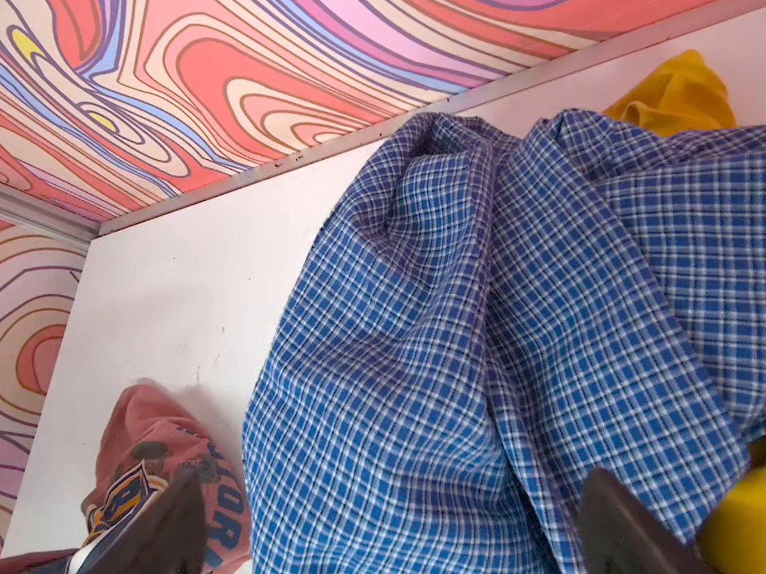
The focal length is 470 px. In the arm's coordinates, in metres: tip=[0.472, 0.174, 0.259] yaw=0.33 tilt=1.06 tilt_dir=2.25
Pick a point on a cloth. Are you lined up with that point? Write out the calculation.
Cloth: at (585, 295)
Going straight down, the gripper lands at: (526, 495)
Offset right in the picture: about 0.033 m
Offset up in the picture: about 0.068 m
Picture right, in the arm's axes = (cos(yaw), sin(yaw)) = (cos(0.33), sin(0.33)) = (0.946, 0.324)
Picture up, in the arm's axes = (-sin(yaw), cos(yaw)) = (-0.324, 0.946)
Move = offset right * picture right + offset up * picture up = 0.033 * (0.946, 0.324) + 0.068 * (-0.324, 0.946) = (0.009, 0.075) m
Goal = tip + move = (0.472, 0.174) + (0.009, 0.075) = (0.481, 0.249) m
Length of the move = sqrt(0.009^2 + 0.075^2) = 0.076 m
Lined up (within 0.02 m)? 0.076 >= 0.02, so no
